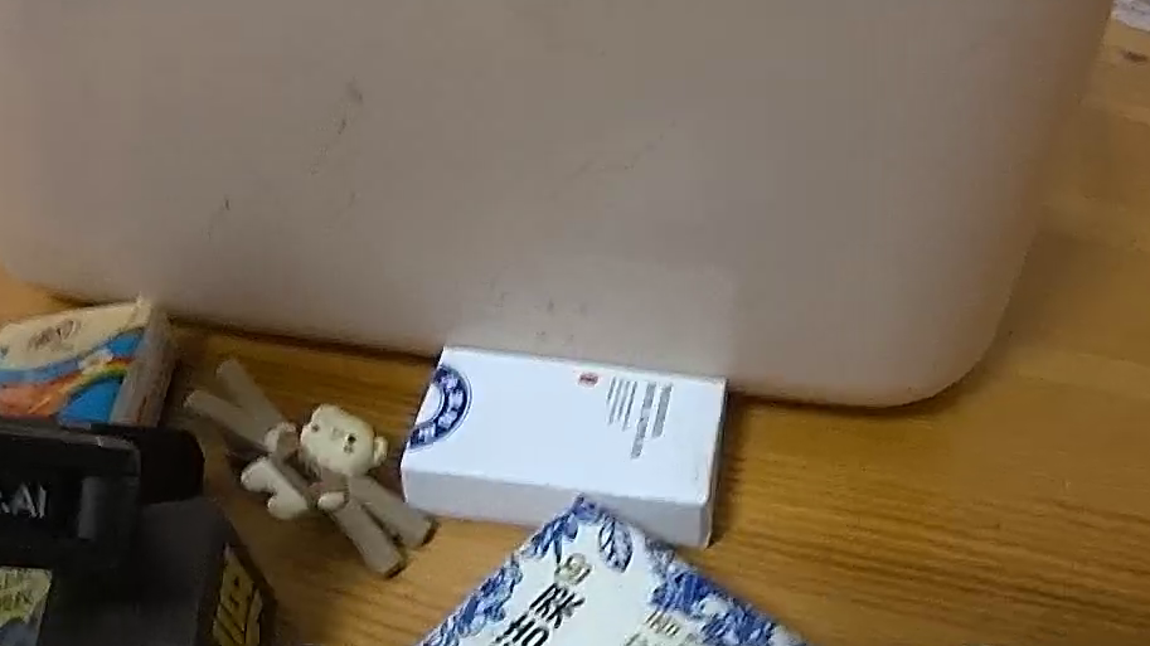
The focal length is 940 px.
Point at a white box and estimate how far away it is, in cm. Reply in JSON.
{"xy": [566, 436], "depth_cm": 17.9}
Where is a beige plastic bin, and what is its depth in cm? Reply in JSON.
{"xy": [525, 97], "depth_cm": 13.9}
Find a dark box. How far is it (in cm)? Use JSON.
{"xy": [163, 613], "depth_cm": 13.3}
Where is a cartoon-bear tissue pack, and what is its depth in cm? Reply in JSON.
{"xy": [74, 363], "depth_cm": 18.6}
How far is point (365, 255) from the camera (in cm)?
17.7
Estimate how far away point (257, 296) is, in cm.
19.6
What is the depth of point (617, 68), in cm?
13.2
